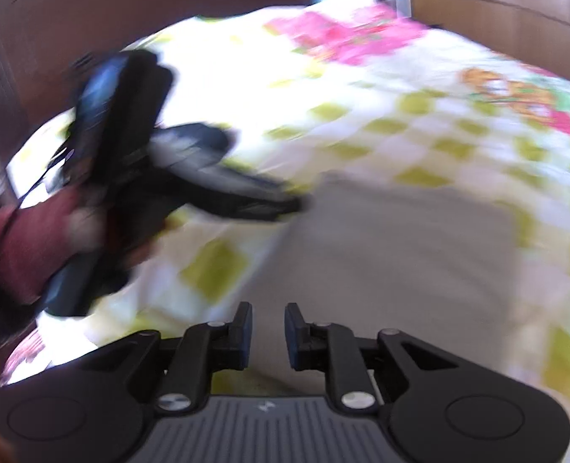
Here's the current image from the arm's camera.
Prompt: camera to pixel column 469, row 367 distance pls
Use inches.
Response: 2.5in

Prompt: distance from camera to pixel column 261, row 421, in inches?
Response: 2.0in

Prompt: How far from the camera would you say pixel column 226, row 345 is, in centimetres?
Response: 8.7cm

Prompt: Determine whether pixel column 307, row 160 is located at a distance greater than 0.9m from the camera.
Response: no

